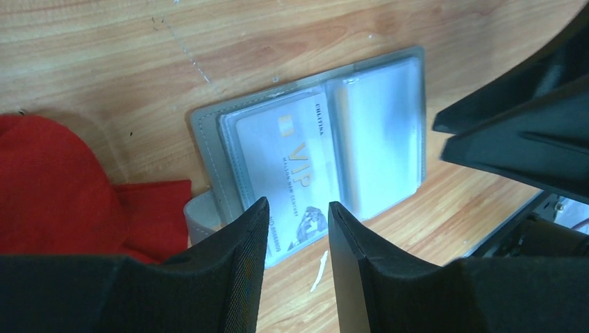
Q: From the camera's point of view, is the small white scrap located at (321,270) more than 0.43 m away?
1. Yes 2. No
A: 2
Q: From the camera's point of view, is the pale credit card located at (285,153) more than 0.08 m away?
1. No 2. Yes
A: 2
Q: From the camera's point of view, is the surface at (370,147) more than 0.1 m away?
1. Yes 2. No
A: 1
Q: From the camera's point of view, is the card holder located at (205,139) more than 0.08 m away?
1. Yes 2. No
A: 1
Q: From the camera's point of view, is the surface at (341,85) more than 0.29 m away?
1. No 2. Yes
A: 1
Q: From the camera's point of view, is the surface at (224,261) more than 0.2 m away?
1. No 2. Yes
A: 1
